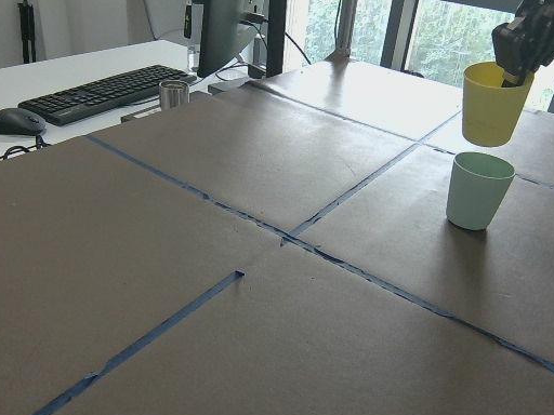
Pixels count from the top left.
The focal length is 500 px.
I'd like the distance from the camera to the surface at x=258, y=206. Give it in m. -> approximately 0.656 metres
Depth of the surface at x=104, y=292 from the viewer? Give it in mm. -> approximately 498 millimetres
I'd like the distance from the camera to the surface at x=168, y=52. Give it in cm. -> approximately 156.3 centimetres
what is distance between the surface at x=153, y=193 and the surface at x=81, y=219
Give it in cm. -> approximately 10.0 centimetres
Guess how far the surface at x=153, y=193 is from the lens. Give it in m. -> approximately 0.664 metres
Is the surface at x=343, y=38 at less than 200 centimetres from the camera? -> yep
